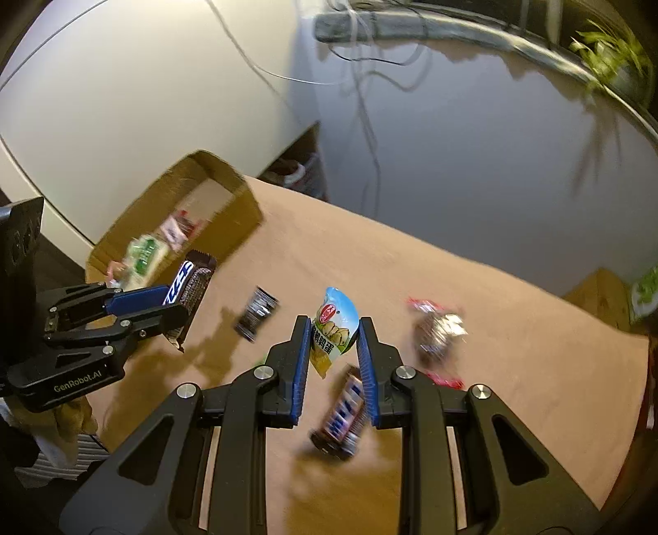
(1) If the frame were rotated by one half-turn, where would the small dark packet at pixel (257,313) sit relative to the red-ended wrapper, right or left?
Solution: Right.
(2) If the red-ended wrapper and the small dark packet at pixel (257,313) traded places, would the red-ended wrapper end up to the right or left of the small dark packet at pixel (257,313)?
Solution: Left.
